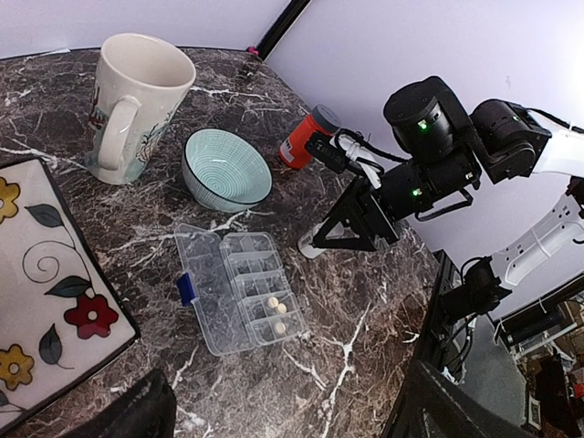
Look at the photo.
Is a right pan the correct fix for the mug being off-centre?
no

If the camera were centred on the grey cap at pixel (323,114) and should pan to centre the flowered tile at pixel (66,324), which pan direction would be an error, right or left?
right

Looking through the camera, which side of the flowered tile at pixel (66,324) does the grey cap at pixel (323,114) sit on, left or right?
right

If I tell someone to run a cable straight from the camera to one object, which needs less cable, the mug or the grey cap at pixel (323,114)?
the mug

